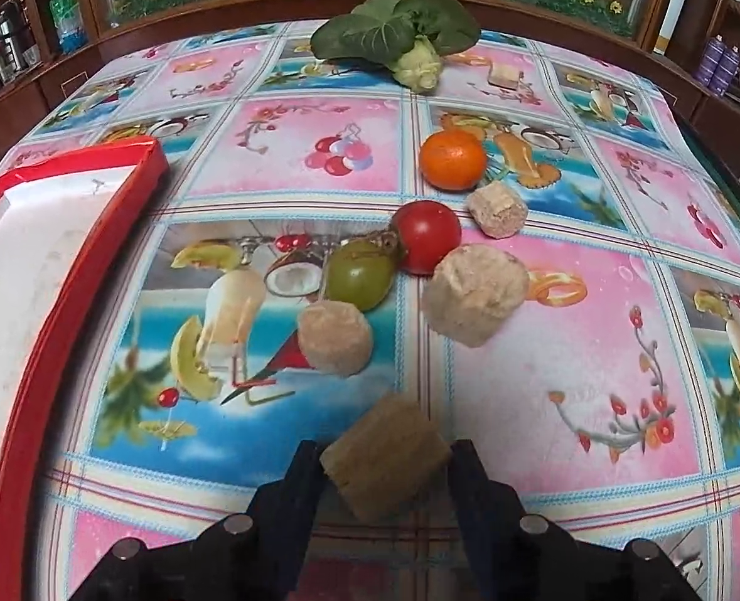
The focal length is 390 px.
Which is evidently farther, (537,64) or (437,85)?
(537,64)

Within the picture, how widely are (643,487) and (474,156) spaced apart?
0.558ft

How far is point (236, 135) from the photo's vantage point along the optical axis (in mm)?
240

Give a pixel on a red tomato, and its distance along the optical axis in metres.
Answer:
(427, 236), 0.145 metres

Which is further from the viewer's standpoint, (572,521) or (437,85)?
(437,85)

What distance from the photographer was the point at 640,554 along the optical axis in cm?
5.2

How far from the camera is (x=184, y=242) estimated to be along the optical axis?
178 mm

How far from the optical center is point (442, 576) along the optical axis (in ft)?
0.32

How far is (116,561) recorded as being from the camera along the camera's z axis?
2.10 inches

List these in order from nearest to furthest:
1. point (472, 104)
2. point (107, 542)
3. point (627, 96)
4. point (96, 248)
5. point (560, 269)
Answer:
point (107, 542) < point (96, 248) < point (560, 269) < point (472, 104) < point (627, 96)

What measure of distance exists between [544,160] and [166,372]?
255mm

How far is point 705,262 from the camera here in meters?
0.19

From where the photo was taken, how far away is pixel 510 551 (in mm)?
64

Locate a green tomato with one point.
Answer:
(361, 276)

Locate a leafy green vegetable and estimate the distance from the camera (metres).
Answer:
(396, 39), 0.255 metres

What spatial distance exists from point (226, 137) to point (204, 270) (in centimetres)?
12.4

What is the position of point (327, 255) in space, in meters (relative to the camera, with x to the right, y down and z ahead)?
(-0.019, -0.021, 0.172)

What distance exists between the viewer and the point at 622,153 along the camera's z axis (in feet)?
0.85

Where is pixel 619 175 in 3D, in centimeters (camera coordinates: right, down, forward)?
(18.6, -10.2, 23.7)

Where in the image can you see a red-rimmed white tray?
(21, 459)

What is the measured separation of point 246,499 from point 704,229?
0.34 m
